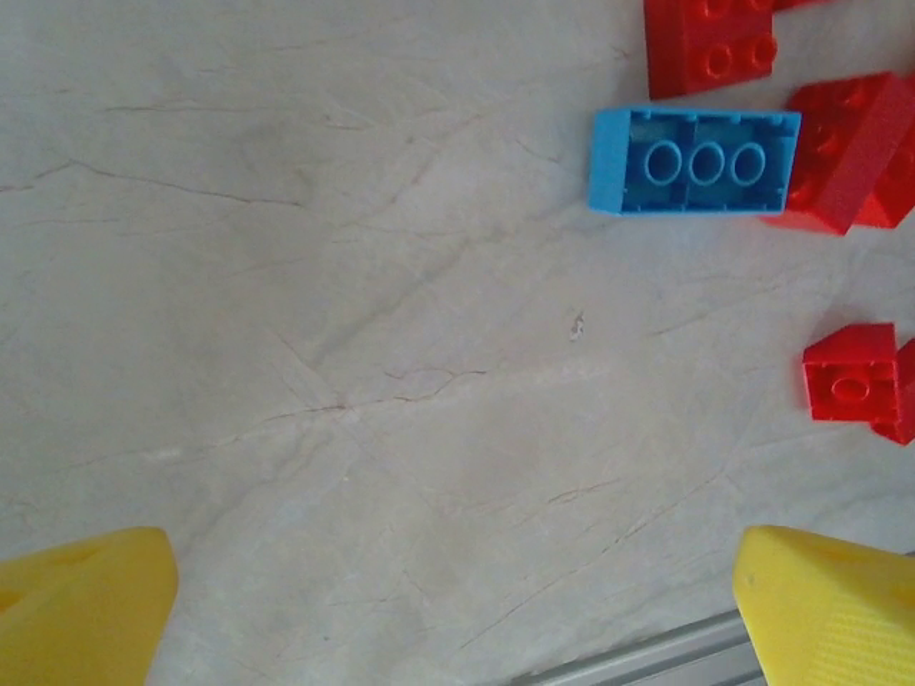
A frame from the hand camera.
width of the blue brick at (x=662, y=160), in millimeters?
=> 31 millimeters
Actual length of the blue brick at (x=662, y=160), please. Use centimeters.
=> 6.6 centimeters
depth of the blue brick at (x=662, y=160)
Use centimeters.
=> 17.4 centimeters
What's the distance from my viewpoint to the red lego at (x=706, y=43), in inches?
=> 6.5 inches
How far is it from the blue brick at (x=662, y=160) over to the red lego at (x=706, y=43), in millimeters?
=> 35 millimeters
